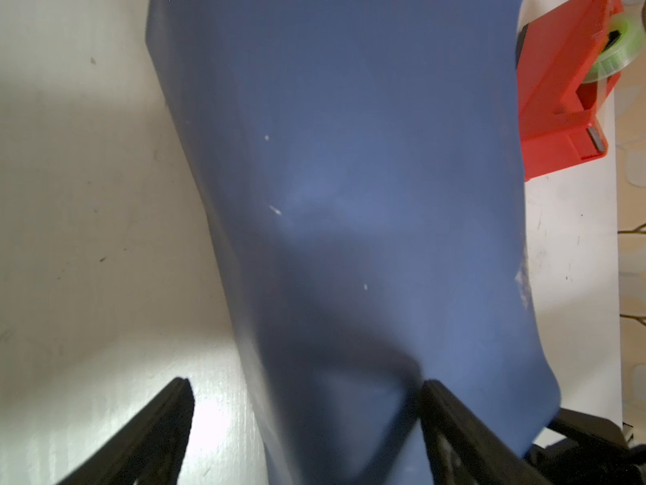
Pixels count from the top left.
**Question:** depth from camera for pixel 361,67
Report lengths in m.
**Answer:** 0.077 meters

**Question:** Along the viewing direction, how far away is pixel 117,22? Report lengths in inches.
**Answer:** 4.3 inches

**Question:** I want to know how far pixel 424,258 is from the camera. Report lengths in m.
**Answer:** 0.095 meters

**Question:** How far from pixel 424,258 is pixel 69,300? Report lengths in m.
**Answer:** 0.136 meters

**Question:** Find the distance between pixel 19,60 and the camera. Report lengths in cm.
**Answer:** 9.3 centimeters

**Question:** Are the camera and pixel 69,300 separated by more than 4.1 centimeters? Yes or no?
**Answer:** Yes

